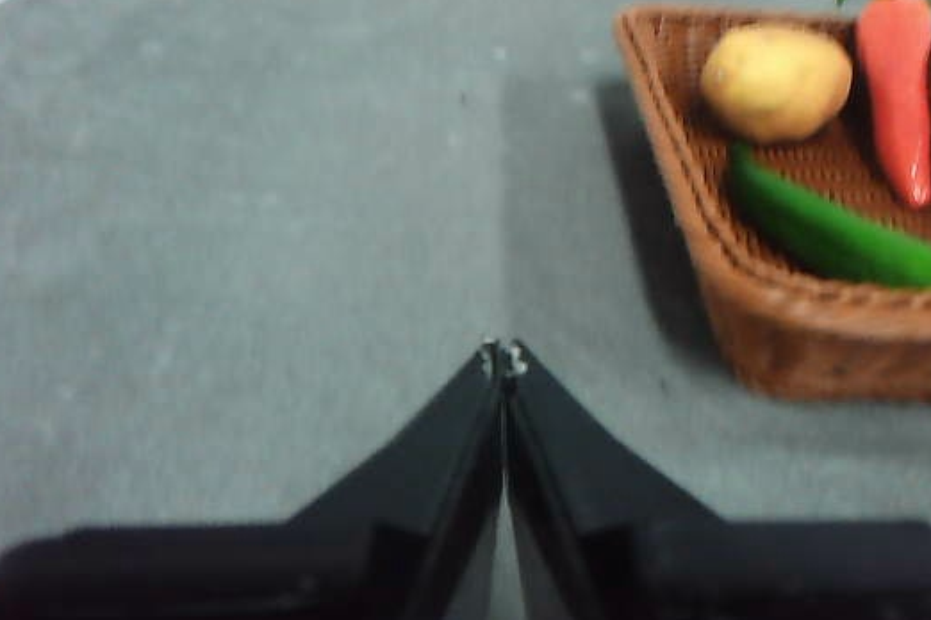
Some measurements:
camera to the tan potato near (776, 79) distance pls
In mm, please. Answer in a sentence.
Measured from the camera, the tan potato near (776, 79) is 421 mm away.
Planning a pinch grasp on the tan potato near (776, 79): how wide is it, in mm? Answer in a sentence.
The tan potato near (776, 79) is approximately 79 mm in width.
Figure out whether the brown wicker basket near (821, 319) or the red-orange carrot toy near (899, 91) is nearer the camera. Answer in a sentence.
Of the red-orange carrot toy near (899, 91) and the brown wicker basket near (821, 319), the camera is closer to the brown wicker basket.
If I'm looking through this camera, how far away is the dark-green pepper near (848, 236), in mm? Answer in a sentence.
Measured from the camera, the dark-green pepper near (848, 236) is 334 mm away.
